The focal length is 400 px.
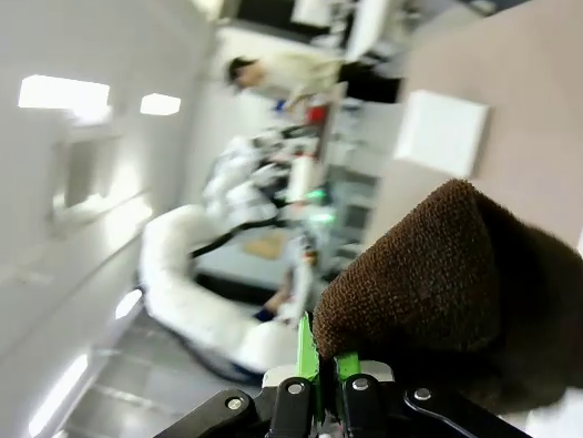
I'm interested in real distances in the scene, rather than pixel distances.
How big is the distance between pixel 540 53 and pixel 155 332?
14.817ft

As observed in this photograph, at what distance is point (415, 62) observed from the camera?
0.908m

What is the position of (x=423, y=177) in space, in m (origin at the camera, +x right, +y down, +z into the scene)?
(0.244, -0.076, 0.721)

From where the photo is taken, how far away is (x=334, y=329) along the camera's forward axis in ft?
0.410

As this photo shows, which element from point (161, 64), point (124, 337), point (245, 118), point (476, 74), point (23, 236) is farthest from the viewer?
point (245, 118)

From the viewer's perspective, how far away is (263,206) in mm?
1181

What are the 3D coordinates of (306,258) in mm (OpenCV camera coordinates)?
(91, 246, 2494)

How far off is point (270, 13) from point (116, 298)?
384.5 centimetres

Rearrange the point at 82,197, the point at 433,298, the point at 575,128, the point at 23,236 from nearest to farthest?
the point at 433,298, the point at 575,128, the point at 23,236, the point at 82,197

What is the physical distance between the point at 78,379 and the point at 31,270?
1362 mm

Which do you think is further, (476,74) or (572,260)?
(476,74)

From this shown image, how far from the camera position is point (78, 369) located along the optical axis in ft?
9.916

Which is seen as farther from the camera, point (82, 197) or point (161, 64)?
point (161, 64)

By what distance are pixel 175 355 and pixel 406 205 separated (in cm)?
388.0

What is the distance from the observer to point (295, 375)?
112mm

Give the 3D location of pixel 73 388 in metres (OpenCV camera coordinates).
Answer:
(-1.893, 1.448, 2.938)

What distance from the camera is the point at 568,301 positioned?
12.2 centimetres

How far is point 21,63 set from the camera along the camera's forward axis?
66.18 inches

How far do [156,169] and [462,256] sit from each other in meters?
4.284

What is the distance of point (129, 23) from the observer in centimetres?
266.7

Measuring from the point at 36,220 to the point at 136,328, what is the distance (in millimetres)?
2350

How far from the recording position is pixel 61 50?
6.529 feet

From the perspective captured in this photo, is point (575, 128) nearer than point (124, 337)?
Yes
